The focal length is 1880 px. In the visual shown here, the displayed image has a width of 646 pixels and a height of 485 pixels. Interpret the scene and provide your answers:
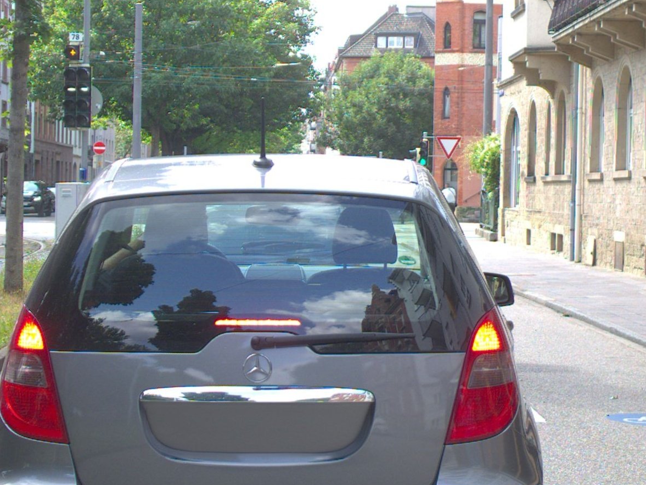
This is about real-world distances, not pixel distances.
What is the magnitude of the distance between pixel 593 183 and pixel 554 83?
16.9ft

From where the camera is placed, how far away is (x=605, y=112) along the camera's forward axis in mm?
38684

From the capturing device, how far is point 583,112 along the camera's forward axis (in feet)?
141

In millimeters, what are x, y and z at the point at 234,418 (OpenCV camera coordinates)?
(-256, 501, 5408)

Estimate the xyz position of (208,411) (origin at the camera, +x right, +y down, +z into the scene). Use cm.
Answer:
(-33, 49, 548)

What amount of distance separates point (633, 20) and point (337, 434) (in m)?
27.7

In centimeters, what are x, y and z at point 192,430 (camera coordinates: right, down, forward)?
(-38, 54, 550)

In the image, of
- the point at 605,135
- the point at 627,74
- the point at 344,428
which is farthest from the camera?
the point at 605,135

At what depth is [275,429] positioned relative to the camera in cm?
549

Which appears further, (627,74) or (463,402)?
(627,74)

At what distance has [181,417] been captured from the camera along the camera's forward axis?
5509mm

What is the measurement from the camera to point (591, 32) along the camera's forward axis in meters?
35.6

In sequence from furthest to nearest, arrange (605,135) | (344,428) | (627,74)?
1. (605,135)
2. (627,74)
3. (344,428)

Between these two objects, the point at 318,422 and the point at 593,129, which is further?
the point at 593,129

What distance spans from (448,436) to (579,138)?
125 feet

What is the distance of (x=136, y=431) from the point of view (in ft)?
18.0

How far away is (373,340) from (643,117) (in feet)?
99.5

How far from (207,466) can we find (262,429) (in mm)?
188

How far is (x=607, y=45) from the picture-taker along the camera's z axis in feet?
117

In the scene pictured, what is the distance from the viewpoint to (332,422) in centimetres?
550

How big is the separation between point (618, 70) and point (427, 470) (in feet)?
106

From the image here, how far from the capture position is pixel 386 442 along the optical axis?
18.1 feet
